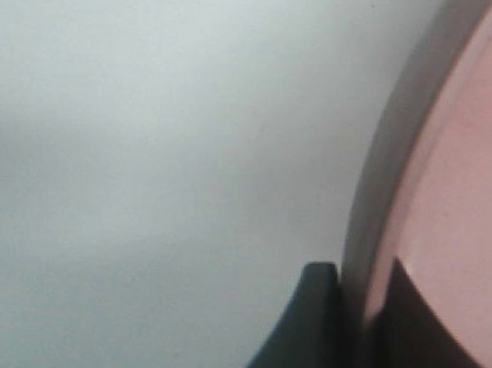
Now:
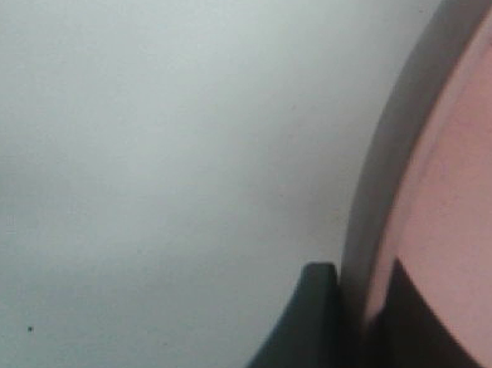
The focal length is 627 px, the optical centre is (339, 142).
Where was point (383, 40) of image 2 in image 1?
[328, 26]
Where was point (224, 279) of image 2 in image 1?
[217, 284]
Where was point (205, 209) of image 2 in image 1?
[185, 225]
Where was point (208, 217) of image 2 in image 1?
[190, 233]
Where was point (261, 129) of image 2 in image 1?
[224, 140]
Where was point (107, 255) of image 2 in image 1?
[100, 289]
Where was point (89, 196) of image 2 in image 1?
[70, 240]
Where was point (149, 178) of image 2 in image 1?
[124, 211]
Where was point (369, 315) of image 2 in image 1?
on the gripper
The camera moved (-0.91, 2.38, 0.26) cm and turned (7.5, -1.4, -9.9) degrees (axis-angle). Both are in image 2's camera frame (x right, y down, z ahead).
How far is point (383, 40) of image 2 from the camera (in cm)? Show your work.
Same point in image 1: (328, 26)
Lens distortion: small
Without the rotation = (328, 26) rotated by (-7.5, 1.4, 9.9) degrees = (356, 110)
Shift in y = 110 − 40 = 70 px
Pixels from centre = 110 − 142 = -32 px
Depth = (focal length × move down − pixels from centre × move ahead) / shift = (627 × 2.38 − (-32) × 0.26) / 70 = (1492.26 − (-8.32)) / 70 = 1500.58 / 70 = 21.4 cm
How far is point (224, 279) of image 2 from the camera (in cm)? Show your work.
Same point in image 1: (217, 284)
Lens distortion: small
Without the rotation = (217, 284) rotated by (-7.5, 1.4, 9.9) degrees = (198, 349)
Shift in y = 349 − 279 = 70 px
Pixels from centre = 349 − 142 = 207 px
Depth = (focal length × move down − pixels from centre × move ahead) / shift = (627 × 2.38 − 207 × 0.26) / 70 = (1492.26 − 53.82) / 70 = 1438.44 / 70 = 20.5 cm
